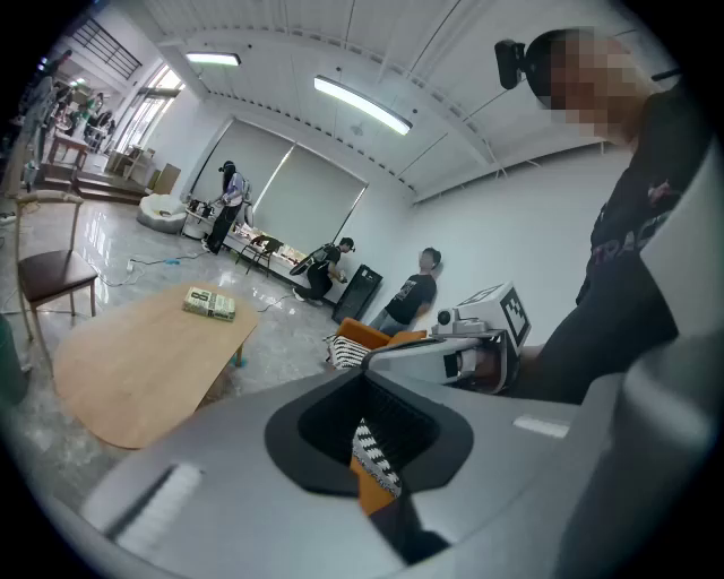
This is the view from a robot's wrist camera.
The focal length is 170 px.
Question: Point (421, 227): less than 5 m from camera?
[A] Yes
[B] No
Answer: [A]

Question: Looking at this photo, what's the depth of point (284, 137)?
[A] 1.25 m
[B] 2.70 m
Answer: [B]

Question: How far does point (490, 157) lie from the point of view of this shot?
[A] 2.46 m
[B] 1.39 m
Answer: [B]

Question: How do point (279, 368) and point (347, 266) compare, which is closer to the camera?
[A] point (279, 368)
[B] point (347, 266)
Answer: [A]

